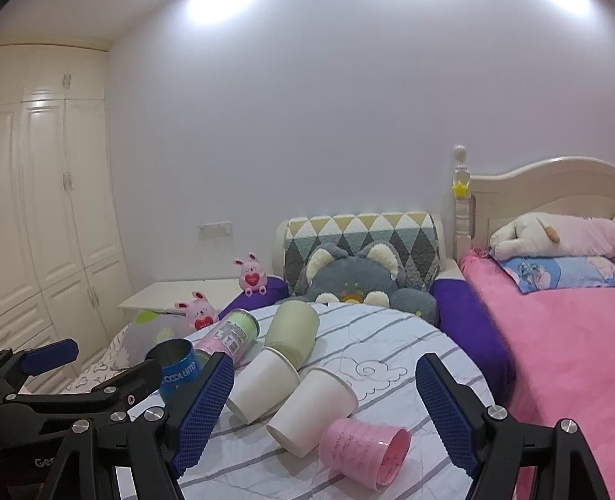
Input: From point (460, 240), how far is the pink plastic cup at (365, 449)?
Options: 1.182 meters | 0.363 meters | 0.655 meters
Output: 1.182 meters
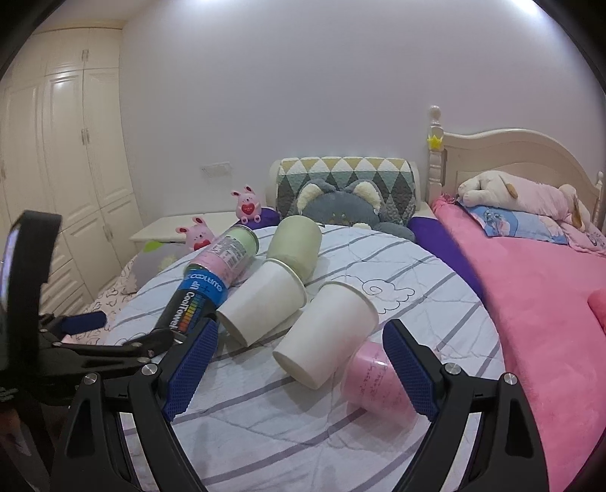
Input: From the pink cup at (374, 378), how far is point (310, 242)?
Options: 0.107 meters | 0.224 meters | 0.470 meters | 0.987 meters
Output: 0.224 meters
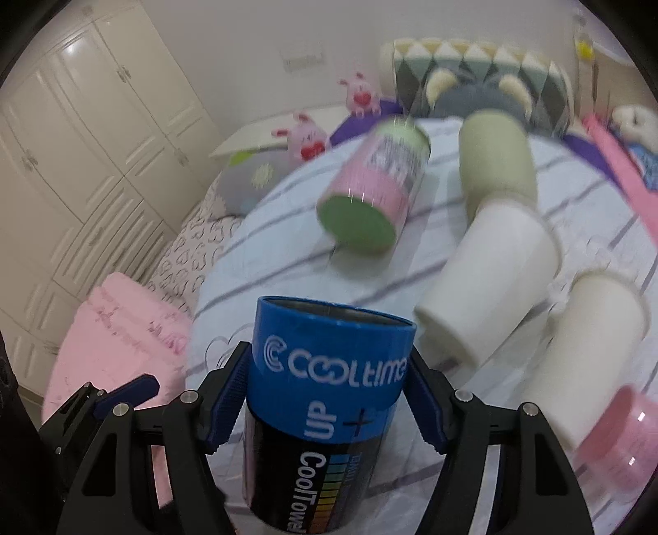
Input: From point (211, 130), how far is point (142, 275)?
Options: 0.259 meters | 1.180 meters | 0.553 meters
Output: 1.180 meters
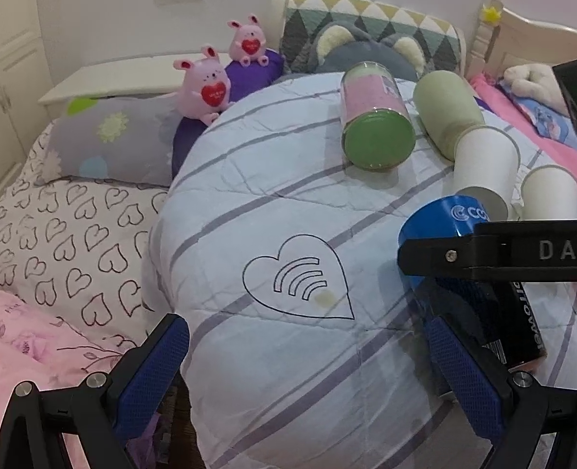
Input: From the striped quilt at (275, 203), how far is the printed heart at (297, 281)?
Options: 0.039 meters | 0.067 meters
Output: 0.067 meters
